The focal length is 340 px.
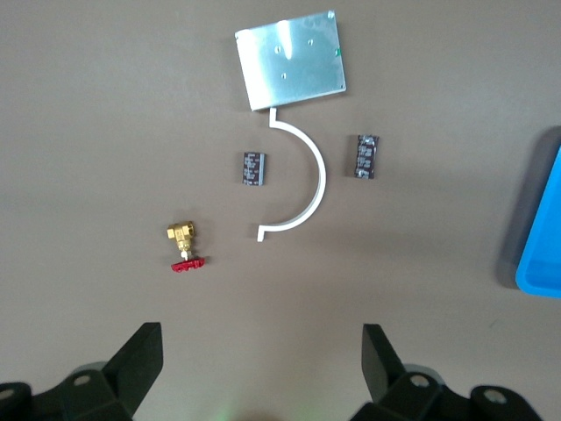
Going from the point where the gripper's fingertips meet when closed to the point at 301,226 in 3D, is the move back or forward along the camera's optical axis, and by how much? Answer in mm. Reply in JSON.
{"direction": "forward", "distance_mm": 376}

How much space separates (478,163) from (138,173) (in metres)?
0.519

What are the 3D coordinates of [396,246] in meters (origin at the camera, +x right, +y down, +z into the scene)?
(0.183, 0.051, 0.547)

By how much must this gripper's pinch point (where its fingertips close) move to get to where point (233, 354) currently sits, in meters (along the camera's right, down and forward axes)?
(-0.078, 0.188, 0.439)

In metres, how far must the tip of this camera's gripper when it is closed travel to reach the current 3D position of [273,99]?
0.362

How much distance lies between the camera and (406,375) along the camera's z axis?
0.109m

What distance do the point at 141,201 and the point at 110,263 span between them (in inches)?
4.83

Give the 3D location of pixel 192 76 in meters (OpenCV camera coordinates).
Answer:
(-0.130, -0.196, 0.483)

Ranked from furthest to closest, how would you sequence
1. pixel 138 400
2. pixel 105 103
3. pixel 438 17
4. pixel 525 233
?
pixel 525 233, pixel 105 103, pixel 438 17, pixel 138 400

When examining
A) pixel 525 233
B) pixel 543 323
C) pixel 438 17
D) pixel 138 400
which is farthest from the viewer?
pixel 543 323

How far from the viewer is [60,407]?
96 millimetres

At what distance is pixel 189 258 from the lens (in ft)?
1.770

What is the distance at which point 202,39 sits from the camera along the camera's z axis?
0.470 metres

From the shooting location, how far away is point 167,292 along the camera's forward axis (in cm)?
57.2

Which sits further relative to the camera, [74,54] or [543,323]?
[543,323]

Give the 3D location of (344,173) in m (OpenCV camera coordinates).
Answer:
(0.092, -0.062, 0.518)

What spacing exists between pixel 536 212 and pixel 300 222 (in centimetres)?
37.4

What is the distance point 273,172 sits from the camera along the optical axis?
51.8 centimetres

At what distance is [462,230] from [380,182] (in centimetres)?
15.6

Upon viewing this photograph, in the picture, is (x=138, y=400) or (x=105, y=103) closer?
(x=138, y=400)

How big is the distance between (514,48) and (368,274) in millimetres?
387

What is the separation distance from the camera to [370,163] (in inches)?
19.11

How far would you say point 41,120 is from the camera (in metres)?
0.499

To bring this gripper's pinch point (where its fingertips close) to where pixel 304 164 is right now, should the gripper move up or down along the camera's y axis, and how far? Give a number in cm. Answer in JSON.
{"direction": "up", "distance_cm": 13.8}

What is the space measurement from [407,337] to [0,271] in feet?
2.292

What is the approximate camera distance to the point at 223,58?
1.562 ft
